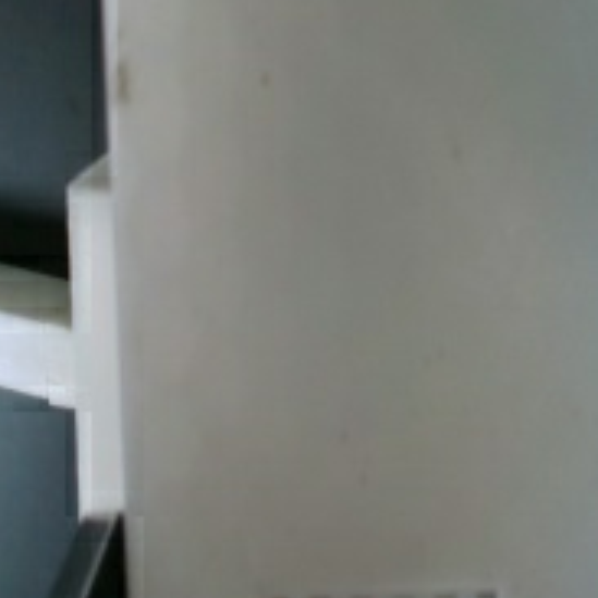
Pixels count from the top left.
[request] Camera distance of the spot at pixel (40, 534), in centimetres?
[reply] 28.5 cm.
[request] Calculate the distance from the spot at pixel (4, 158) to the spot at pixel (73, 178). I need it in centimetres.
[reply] ~3.2 cm
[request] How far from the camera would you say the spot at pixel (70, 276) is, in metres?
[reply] Its depth is about 0.257 m.
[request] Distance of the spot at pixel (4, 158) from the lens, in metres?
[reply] About 0.248 m.
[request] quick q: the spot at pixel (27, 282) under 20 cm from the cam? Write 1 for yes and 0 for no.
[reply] 0
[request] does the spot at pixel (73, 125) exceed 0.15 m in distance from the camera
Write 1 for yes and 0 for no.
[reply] 1
